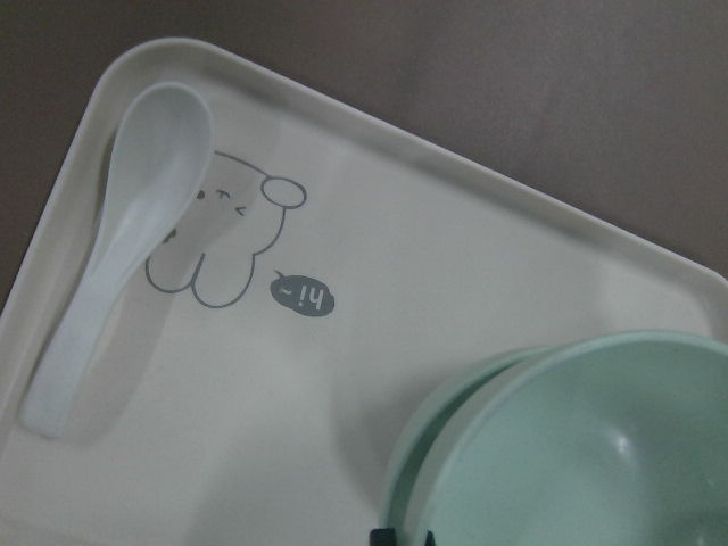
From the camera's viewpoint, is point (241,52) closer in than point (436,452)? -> No
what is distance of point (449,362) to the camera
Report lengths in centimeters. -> 23.8 centimetres
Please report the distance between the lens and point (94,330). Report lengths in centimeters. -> 19.8 centimetres
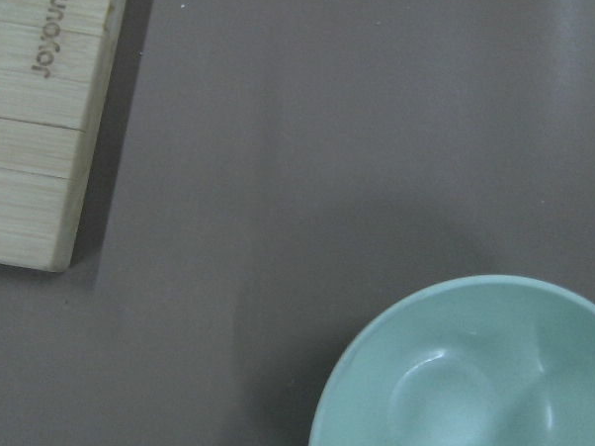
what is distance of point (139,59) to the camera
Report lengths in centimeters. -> 22.7 centimetres
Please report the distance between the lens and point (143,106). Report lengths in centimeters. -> 22.4 centimetres
